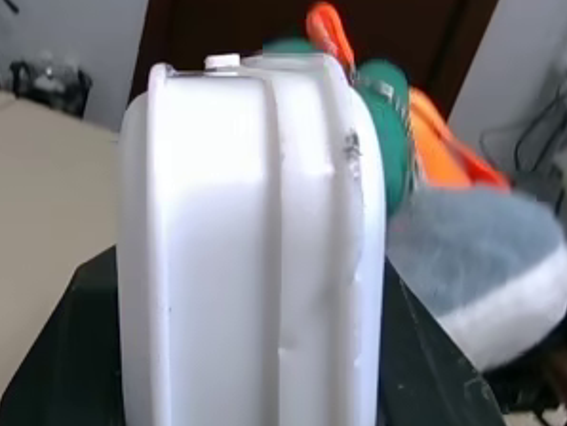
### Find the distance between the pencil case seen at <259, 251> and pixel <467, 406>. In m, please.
That's roughly 0.028 m.

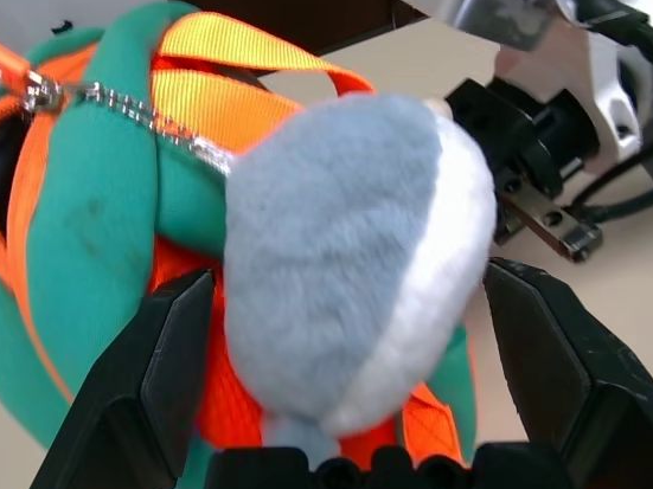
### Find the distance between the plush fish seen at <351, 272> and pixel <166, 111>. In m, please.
That's roughly 0.076 m.

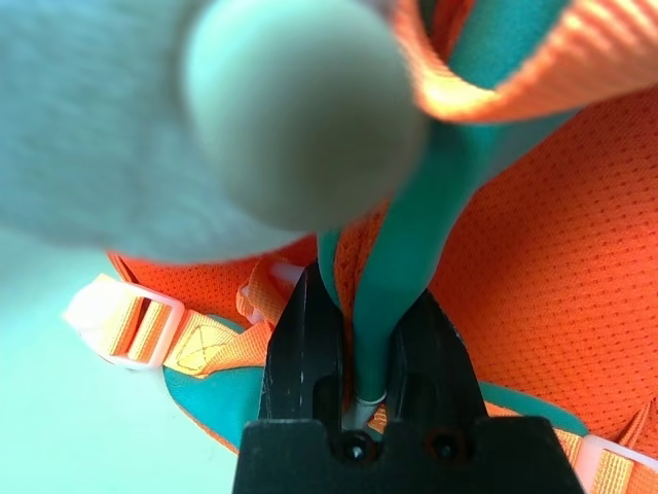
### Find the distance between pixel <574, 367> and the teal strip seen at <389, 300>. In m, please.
That's roughly 0.074 m.

